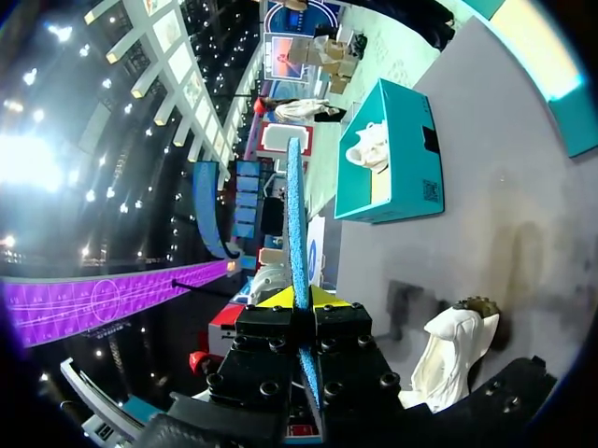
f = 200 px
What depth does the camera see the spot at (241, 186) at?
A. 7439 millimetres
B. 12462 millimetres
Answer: A. 7439 millimetres
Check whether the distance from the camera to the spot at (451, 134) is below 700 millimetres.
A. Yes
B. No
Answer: A. Yes
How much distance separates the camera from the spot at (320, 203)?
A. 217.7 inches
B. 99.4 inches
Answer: A. 217.7 inches
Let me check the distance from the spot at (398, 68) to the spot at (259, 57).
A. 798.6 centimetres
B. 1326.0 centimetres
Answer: A. 798.6 centimetres
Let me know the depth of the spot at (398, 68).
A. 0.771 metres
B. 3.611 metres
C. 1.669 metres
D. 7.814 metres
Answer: C. 1.669 metres
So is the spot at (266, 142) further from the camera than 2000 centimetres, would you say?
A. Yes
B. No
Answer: B. No
